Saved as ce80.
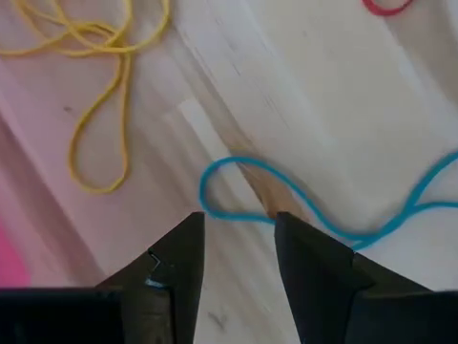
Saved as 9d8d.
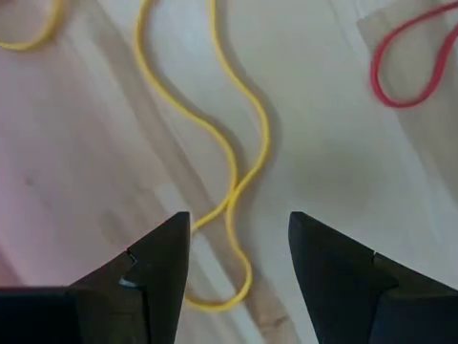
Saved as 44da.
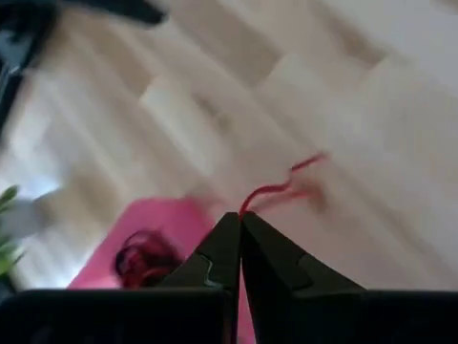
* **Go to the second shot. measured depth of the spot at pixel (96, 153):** 5 inches.
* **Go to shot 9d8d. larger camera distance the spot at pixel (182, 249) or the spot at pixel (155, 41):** The spot at pixel (155, 41).
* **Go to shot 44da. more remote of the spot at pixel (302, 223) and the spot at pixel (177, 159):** The spot at pixel (177, 159).
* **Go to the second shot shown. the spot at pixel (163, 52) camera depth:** 5 inches.
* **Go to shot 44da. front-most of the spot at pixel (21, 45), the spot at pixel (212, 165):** The spot at pixel (212, 165).
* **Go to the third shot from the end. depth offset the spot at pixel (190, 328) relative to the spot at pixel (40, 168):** -3 inches.
